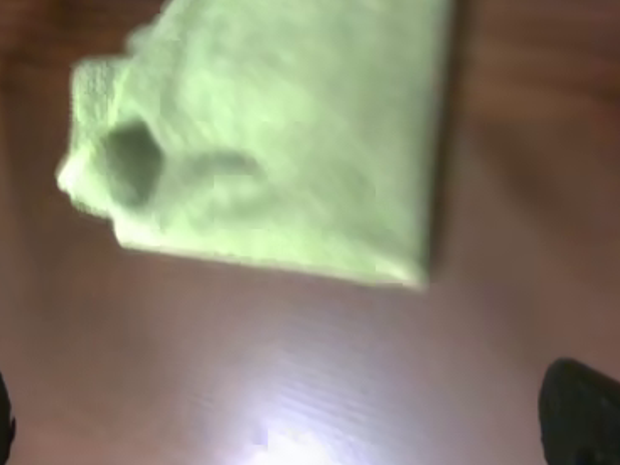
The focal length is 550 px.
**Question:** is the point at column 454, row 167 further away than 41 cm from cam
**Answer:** no

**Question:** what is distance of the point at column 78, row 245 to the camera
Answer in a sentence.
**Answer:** The point at column 78, row 245 sits about 29.2 cm away.

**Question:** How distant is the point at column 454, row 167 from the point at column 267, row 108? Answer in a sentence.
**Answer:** I'd say 7.9 cm.

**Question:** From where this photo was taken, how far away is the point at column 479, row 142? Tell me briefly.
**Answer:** Roughly 22.2 cm from the viewpoint.

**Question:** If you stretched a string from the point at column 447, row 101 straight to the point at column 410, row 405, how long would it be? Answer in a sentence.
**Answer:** My estimate is 12.3 cm.

